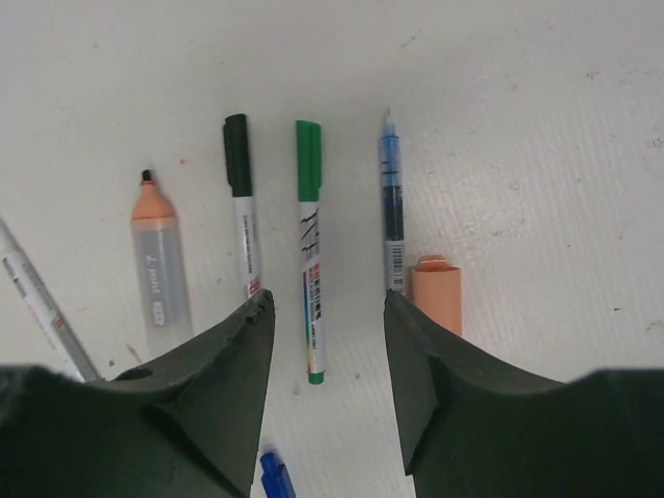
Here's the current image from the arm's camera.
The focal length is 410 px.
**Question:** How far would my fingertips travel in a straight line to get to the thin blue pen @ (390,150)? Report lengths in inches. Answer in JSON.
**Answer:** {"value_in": 3.6}

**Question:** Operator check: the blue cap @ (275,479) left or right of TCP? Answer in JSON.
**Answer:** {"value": "left"}

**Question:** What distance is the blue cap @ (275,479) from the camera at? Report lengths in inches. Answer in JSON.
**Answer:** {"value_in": 9.0}

